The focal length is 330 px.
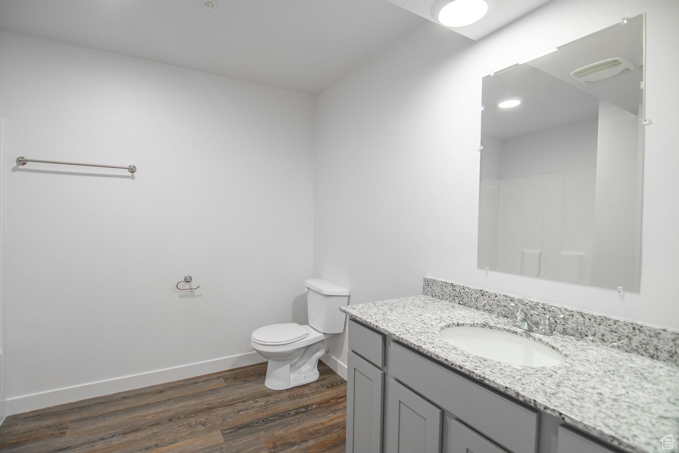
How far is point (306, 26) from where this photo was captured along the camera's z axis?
6.66 ft

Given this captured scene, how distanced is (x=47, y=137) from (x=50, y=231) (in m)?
0.64

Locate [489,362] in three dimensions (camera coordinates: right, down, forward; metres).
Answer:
(0.47, 0.43, 1.03)

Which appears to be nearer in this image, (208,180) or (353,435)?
(353,435)

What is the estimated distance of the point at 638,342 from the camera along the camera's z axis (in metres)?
1.09

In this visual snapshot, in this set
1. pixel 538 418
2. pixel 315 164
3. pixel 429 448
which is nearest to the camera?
pixel 538 418

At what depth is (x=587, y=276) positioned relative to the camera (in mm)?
1248

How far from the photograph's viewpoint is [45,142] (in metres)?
2.25

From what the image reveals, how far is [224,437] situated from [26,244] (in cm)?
183

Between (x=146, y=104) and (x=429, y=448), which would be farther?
(x=146, y=104)

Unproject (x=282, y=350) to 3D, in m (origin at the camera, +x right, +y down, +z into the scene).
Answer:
(-0.42, 0.92, 2.44)

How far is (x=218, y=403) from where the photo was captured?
7.70ft

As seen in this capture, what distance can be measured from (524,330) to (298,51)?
2.22 meters

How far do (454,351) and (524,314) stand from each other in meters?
0.46

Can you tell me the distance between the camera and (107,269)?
245 centimetres

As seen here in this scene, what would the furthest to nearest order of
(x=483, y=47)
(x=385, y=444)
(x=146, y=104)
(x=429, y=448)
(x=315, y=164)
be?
(x=315, y=164) → (x=146, y=104) → (x=483, y=47) → (x=385, y=444) → (x=429, y=448)

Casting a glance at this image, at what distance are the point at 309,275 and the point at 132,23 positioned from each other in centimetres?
236

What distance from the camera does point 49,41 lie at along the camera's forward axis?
225 centimetres

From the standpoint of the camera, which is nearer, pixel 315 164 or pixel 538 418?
pixel 538 418

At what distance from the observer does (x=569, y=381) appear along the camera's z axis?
0.91 metres

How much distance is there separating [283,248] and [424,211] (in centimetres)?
160

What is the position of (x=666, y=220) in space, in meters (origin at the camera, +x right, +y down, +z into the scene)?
(1.06, -0.02, 1.07)

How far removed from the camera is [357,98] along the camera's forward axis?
2.59m
